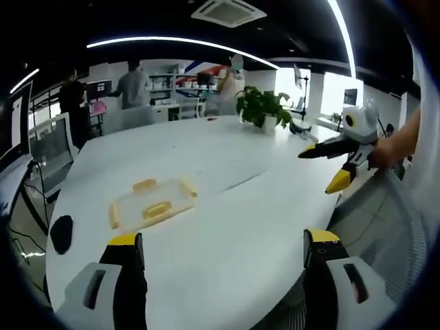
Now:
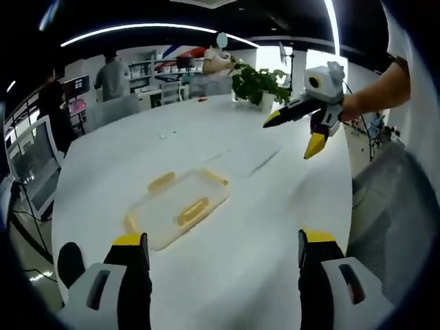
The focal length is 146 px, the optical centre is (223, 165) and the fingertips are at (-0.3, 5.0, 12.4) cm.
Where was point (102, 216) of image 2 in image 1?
[95, 203]
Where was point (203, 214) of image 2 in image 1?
[164, 215]
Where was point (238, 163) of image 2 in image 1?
[215, 180]
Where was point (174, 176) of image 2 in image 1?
[155, 182]
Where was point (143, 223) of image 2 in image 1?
[123, 214]
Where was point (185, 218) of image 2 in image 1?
[148, 215]
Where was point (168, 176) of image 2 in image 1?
[150, 181]
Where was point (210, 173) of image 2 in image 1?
[184, 185]
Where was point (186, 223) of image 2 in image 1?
[149, 219]
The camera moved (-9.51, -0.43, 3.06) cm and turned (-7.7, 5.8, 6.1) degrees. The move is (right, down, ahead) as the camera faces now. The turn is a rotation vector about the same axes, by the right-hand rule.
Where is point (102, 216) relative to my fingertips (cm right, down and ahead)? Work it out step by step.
Same point in image 1: (95, 203)
Lens distortion: too large to triangulate
Depth by eye ≈ 20.3 cm
Right of the camera ≈ -24.2 cm
Down from the camera ≈ 10.3 cm
From the fingertips = (right, down, depth) - fingertips = (-24.2, 10.3, 20.3) - (-0.3, 5.0, 12.4) = (-23.9, 5.3, 7.9) cm
Between the fingers? no
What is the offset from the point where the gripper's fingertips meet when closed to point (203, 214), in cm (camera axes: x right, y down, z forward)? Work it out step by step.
Same point in image 1: (164, 215)
Lens distortion: too large to triangulate
Depth by eye ≈ 22.1 cm
Right of the camera ≈ -3.2 cm
Down from the camera ≈ 7.8 cm
From the fingertips = (right, down, depth) - fingertips = (-3.2, 7.8, 22.1) - (-0.3, 5.0, 12.4) = (-2.9, 2.8, 9.7) cm
Between the fingers? no
